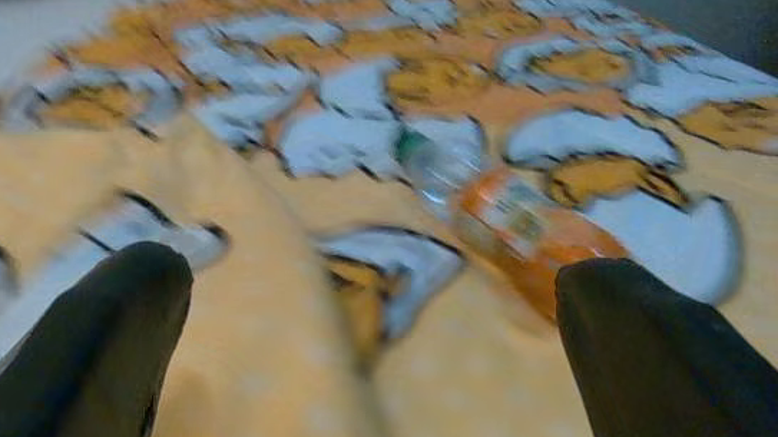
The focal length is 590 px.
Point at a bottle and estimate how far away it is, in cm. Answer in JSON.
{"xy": [506, 222], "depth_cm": 34.5}
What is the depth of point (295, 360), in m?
0.232
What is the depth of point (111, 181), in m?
0.386
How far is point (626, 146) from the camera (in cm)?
47.7
